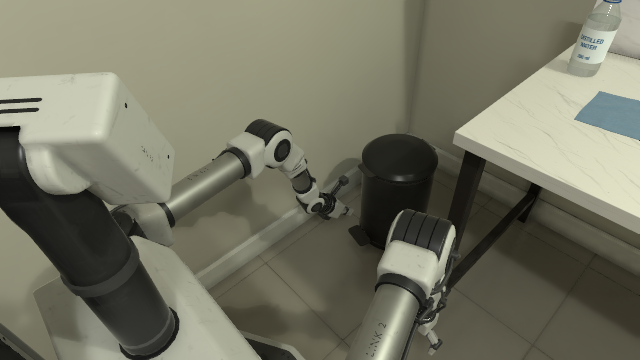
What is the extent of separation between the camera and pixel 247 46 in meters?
1.00

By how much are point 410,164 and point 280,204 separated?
0.50m

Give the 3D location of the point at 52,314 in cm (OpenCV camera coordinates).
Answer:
(-33.3, 16.8, 48.2)

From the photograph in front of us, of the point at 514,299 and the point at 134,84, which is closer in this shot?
the point at 134,84

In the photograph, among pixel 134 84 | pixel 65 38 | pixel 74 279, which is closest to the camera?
pixel 74 279

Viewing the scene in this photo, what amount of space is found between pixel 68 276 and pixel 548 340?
51.15 inches

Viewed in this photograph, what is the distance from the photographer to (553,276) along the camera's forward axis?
1331mm

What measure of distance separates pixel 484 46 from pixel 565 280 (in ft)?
2.78

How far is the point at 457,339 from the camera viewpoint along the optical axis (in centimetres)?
118.5

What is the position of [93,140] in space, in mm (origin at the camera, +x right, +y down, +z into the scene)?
(-146, -25, 250)

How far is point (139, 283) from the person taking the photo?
381mm

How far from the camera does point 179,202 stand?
2.329 feet

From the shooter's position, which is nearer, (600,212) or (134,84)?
(600,212)

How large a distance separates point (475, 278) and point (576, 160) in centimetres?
79.8

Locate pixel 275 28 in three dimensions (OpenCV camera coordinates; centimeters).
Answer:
(-11.9, -40.6, 103.7)

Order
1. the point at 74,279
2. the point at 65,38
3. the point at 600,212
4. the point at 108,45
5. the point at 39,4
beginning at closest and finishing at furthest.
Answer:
the point at 74,279, the point at 600,212, the point at 39,4, the point at 65,38, the point at 108,45

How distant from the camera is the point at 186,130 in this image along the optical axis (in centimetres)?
100.1

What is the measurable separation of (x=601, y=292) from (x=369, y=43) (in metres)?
1.14

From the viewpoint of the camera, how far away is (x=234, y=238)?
133.8 centimetres

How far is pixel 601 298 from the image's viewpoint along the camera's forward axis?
1.26 meters

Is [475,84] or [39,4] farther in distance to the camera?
[475,84]

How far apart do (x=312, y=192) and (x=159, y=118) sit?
0.43 meters

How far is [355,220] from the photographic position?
156.0 centimetres
